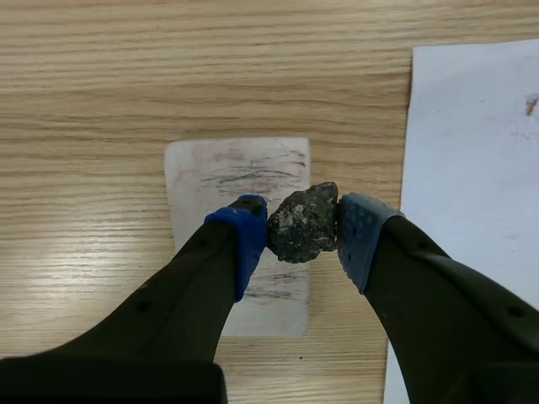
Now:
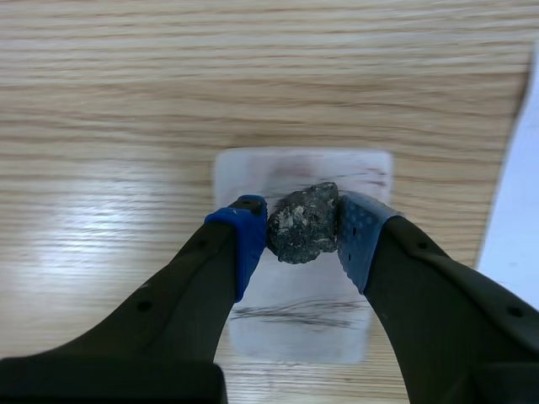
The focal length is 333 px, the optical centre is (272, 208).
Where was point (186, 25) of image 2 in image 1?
[139, 42]
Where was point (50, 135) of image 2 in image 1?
[26, 136]
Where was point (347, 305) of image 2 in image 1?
[287, 277]
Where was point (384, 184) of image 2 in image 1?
[304, 164]
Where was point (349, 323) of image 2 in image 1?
[290, 294]
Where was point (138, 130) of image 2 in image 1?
[102, 129]
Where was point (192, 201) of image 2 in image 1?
[150, 190]
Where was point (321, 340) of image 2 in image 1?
[267, 312]
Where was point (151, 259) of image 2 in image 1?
[115, 246]
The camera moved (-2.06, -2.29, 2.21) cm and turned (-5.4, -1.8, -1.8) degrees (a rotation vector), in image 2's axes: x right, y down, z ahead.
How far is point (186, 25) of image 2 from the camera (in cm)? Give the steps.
Same point in image 1: (139, 42)
Lens distortion: small
Corrected for the turn = (139, 42) rotated by (5.4, 1.8, 1.8) degrees = (150, -1)
Parallax in x = 150 - 186 = -36 px
Pixels from centre = 150 - 272 = -122 px
Depth = (focal length · move right - pixels from centre · move ahead) / parallax = (333 · (-2.06) - (-122) · 2.21) / (-36) = (-685.98 - (-269.62)) / (-36) = -416.36 / (-36) = 11.6 cm
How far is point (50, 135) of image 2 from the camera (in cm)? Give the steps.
Same point in image 1: (26, 136)
Lens distortion: small
Corrected for the turn = (26, 136) rotated by (5.4, 1.8, 1.8) degrees = (39, 97)
Parallax in y = 97 - 135 = -38 px
Pixels from centre = 97 - 208 = -111 px
Depth = (focal length · move down - pixels from centre · move ahead) / parallax = (333 · (-2.29) - (-111) · 2.21) / (-38) = (-762.57 - (-245.31)) / (-38) = -517.26 / (-38) = 13.6 cm
